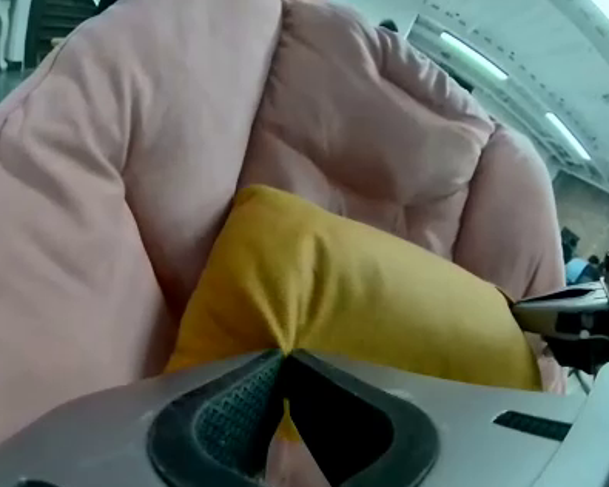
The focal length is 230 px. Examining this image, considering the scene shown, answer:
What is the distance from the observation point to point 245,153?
23.0cm

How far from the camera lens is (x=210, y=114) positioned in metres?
0.159

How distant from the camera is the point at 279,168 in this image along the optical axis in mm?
242

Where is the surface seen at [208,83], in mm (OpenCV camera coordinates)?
(-71, -123, 148)

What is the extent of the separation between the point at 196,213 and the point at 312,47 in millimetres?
219

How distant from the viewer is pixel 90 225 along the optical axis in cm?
9.7

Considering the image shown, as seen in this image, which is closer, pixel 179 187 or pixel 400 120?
pixel 179 187

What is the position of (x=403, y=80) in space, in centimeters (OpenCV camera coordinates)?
(12.3, -19.5, 24.0)

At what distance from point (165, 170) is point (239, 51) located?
0.128 m

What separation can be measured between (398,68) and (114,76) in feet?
0.946

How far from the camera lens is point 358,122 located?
0.247m

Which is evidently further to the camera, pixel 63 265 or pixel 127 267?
pixel 127 267

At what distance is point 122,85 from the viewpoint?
9.9 cm

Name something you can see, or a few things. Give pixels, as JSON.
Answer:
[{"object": "cushion", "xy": [352, 292]}]

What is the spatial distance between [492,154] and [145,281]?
0.500m

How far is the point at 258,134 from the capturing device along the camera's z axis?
231mm

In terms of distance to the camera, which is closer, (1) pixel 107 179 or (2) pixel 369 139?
(1) pixel 107 179

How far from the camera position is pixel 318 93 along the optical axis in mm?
228
